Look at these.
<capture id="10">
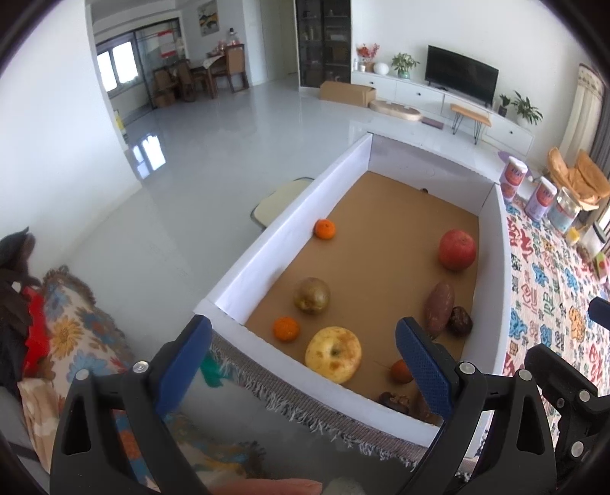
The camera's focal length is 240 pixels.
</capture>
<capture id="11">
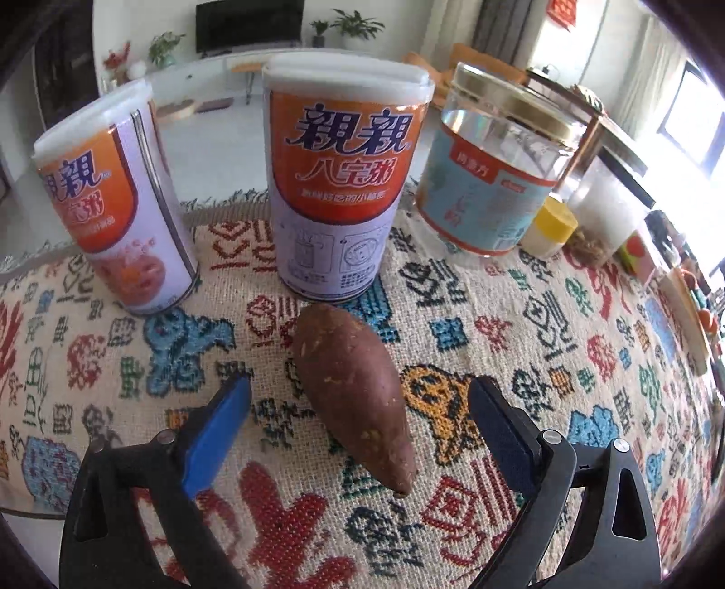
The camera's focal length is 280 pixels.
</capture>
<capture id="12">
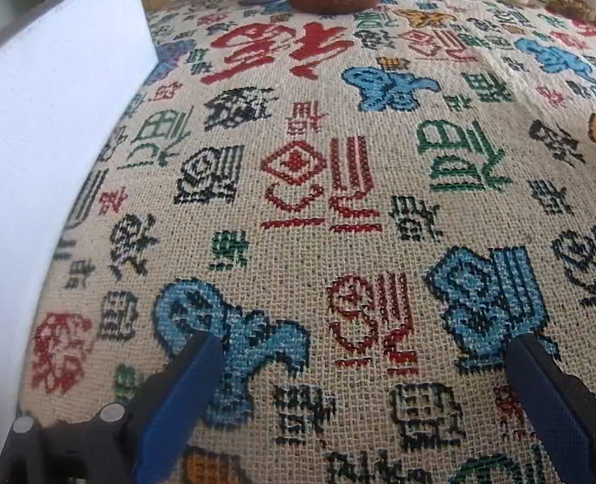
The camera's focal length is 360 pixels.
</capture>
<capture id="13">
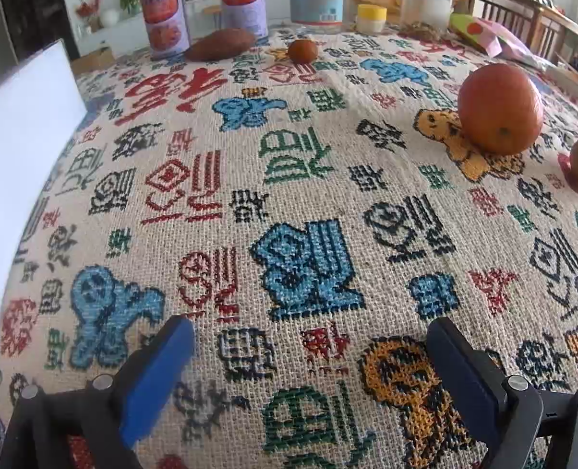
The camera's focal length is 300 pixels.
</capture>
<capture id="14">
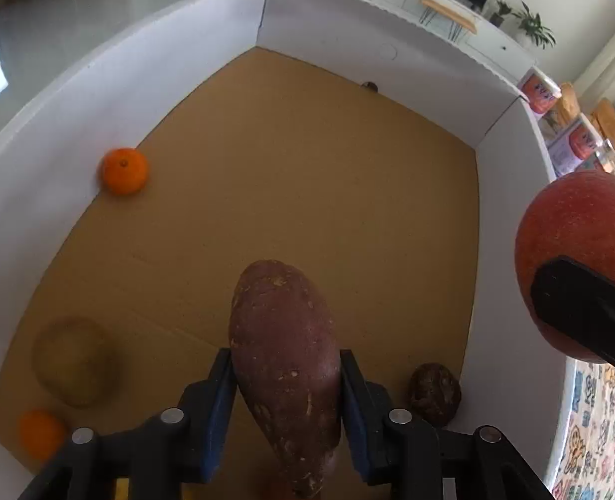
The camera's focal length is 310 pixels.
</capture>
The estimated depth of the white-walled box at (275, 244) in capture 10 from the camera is 0.286 metres.
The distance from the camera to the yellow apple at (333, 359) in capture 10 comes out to 0.222 metres.
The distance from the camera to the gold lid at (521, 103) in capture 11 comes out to 0.096 metres.
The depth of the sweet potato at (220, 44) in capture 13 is 0.288 metres.
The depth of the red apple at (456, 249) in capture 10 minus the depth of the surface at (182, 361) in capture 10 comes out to 0.229 metres.
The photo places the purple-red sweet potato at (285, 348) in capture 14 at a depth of 0.096 metres.
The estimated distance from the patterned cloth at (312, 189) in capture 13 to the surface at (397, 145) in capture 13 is 0.072 metres.
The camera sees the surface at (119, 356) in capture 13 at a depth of 0.107 metres.
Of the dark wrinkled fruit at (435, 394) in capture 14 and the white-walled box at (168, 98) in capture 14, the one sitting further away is the white-walled box.
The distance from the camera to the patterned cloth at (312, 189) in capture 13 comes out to 0.159 metres.
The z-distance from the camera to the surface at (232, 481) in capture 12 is 0.092 metres.
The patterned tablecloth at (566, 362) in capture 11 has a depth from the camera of 0.156 metres.
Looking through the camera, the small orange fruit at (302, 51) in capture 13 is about 0.265 metres away.
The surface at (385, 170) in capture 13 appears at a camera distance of 0.166 metres.
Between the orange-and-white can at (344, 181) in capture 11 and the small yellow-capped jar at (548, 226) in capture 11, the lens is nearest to the orange-and-white can.
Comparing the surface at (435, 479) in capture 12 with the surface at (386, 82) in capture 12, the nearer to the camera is the surface at (435, 479) in capture 12.
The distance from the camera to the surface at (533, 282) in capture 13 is 0.112 metres.
